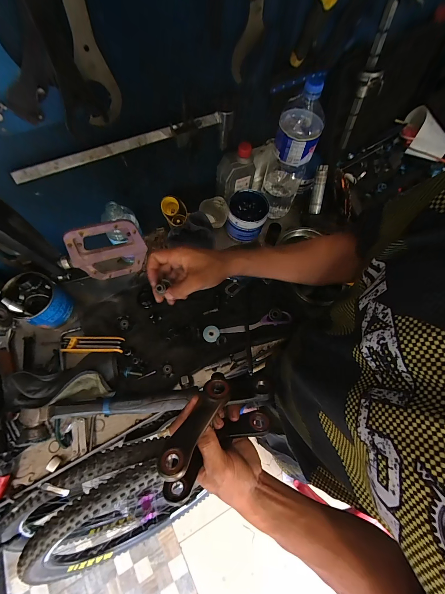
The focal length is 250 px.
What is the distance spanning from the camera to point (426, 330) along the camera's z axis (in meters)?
0.19

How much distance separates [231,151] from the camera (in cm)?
58.1

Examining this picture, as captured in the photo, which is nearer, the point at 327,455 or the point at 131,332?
the point at 327,455

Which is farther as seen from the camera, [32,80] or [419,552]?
[32,80]

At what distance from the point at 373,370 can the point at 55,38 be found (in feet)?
1.71

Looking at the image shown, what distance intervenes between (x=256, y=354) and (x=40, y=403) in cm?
43.4

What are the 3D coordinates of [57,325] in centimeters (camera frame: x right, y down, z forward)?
(-37.1, 6.4, 56.2)

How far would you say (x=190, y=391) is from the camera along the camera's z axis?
0.49m

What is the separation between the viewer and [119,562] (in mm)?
1063

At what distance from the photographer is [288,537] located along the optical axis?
0.29 meters

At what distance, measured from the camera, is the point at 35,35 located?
28.9 centimetres

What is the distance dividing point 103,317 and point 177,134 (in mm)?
412

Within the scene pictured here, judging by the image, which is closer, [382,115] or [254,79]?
[254,79]

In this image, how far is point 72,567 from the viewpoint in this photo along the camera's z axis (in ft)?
2.76

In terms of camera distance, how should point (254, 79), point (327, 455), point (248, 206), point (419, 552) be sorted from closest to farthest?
1. point (419, 552)
2. point (327, 455)
3. point (254, 79)
4. point (248, 206)

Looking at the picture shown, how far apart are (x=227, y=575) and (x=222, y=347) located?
1218 mm

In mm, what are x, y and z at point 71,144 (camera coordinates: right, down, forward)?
(-241, -242, 402)

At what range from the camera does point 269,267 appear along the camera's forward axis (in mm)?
422

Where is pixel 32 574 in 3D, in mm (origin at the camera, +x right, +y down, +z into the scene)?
(-533, 781, 698)

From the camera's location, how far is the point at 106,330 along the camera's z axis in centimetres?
56.8

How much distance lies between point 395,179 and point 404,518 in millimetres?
802

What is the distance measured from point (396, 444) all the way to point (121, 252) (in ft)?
1.20

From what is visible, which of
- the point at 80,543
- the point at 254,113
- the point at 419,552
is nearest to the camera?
the point at 419,552
